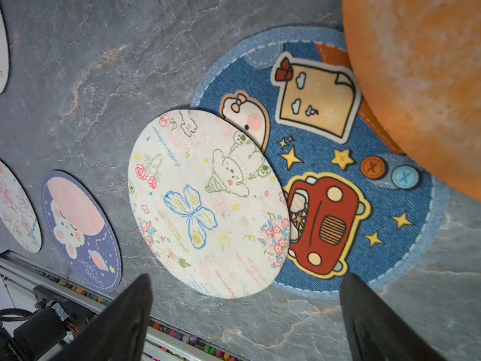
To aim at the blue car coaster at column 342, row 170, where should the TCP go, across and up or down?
61 mm to the right, then 17 mm up.

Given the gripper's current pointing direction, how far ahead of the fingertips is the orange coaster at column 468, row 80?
About 48 mm.

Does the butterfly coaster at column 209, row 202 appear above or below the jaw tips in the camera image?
Above.

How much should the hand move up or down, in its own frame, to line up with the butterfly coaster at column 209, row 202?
33 mm down.

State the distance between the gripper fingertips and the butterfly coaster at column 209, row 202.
About 110 mm.

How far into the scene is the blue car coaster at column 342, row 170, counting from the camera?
About 144 mm.

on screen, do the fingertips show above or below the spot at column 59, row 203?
Below.

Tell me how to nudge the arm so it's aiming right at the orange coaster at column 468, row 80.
102 mm to the right, then 70 mm up.

